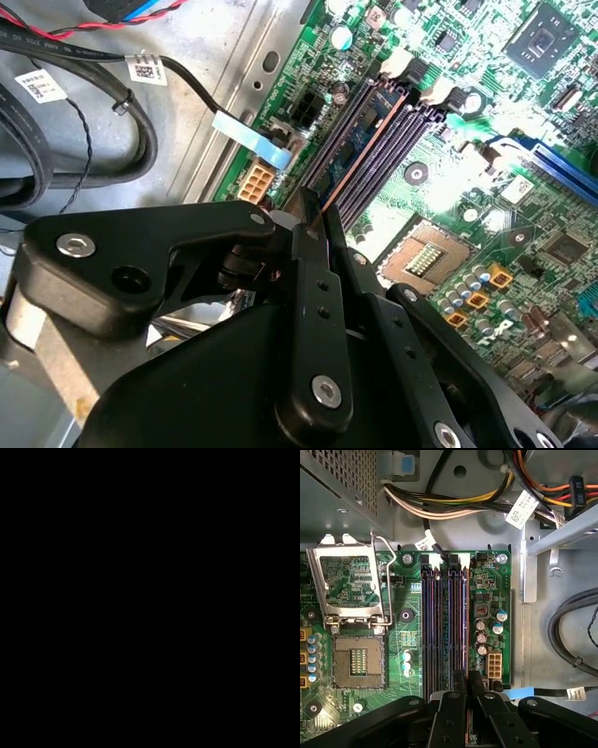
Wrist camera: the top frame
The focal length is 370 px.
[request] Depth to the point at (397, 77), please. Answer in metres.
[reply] The depth is 0.140 m.
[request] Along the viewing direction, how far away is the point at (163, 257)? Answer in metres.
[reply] It's about 0.077 m away.
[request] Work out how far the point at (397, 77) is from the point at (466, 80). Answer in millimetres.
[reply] Best guess: 40 mm.
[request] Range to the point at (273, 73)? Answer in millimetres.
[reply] Estimated at 163 mm.
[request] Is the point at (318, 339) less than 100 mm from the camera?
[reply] Yes.
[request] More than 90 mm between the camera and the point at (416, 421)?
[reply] No.
